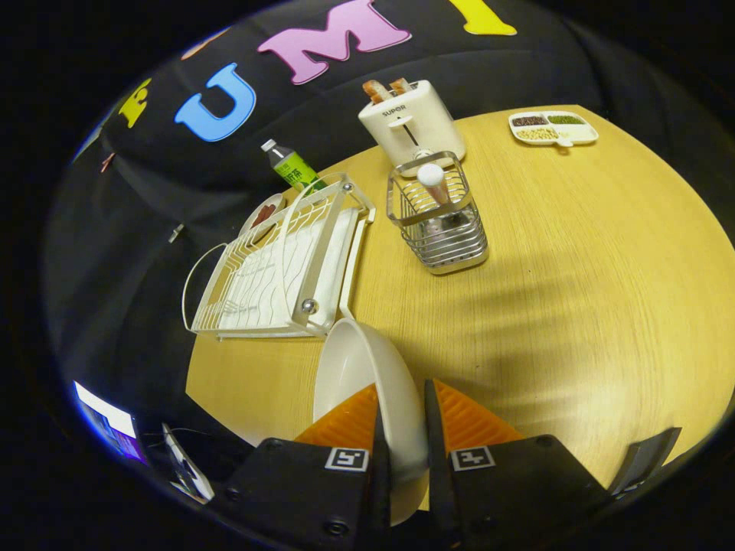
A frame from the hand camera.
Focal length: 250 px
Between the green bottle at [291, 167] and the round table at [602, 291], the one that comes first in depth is the round table.
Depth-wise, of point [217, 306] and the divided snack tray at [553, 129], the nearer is the divided snack tray at [553, 129].
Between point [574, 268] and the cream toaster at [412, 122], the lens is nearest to point [574, 268].
